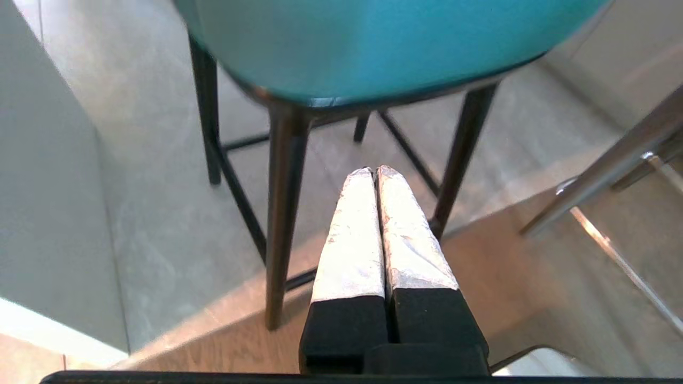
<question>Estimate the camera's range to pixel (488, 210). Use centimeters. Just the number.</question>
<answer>94.8</answer>
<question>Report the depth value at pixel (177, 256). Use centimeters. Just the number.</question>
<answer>75.1</answer>
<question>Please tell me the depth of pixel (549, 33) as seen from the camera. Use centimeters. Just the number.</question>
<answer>30.4</answer>
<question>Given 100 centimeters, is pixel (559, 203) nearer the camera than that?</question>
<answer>yes</answer>
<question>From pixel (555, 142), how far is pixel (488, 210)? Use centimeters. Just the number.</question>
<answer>40.9</answer>
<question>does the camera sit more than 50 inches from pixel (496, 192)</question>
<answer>no</answer>
